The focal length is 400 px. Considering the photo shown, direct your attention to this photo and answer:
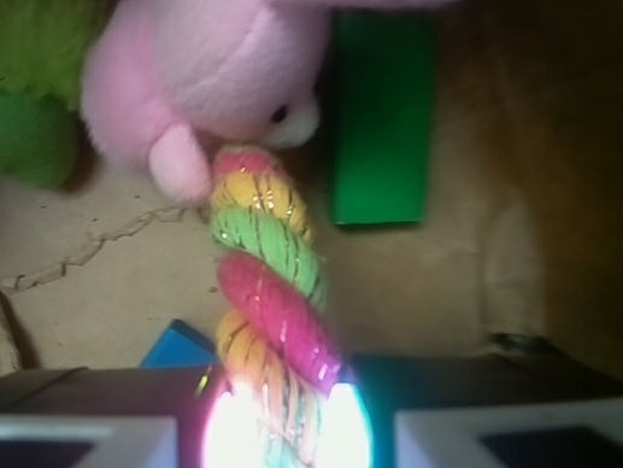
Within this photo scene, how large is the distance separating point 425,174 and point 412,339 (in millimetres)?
59

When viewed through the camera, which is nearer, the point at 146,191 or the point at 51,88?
the point at 51,88

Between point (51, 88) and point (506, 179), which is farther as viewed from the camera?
point (506, 179)

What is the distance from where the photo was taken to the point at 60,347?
12.9 centimetres

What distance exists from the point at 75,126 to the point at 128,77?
0.116 ft

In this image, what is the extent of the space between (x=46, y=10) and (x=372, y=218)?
11.0 cm

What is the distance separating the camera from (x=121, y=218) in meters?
0.13

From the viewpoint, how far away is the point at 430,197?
0.14m

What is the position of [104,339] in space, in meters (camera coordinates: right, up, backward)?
(-0.073, -0.037, -0.132)

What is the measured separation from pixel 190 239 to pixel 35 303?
0.06m

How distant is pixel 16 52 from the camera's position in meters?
0.09

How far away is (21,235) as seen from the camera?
12.8cm

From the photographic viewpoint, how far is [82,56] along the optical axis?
9.7 centimetres

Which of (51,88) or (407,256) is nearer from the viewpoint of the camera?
(51,88)

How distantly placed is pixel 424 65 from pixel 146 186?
0.10 meters

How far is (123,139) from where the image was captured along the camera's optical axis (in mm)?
92

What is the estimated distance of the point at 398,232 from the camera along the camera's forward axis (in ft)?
0.47

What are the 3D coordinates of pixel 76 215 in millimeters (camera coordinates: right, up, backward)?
(-82, 7, -131)

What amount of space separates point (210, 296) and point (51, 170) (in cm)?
6.4

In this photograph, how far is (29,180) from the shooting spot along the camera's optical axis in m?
0.11

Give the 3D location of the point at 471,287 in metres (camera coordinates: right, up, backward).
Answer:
(0.058, -0.019, -0.148)
